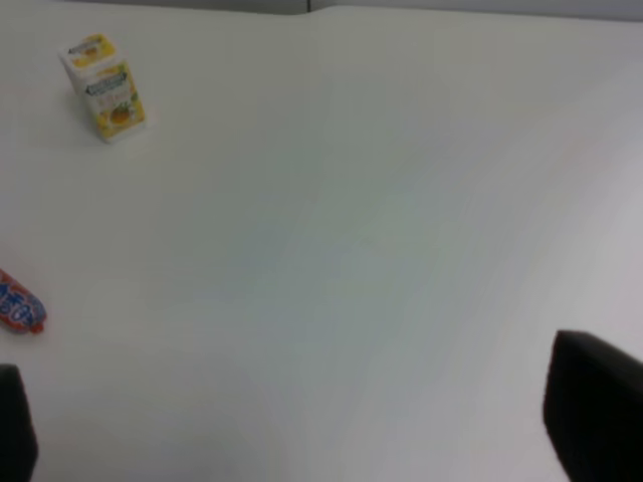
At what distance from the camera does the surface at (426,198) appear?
18.9 inches.

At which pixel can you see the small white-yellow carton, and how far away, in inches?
(104,87), 19.0 inches

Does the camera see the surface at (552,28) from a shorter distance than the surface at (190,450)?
Nope.

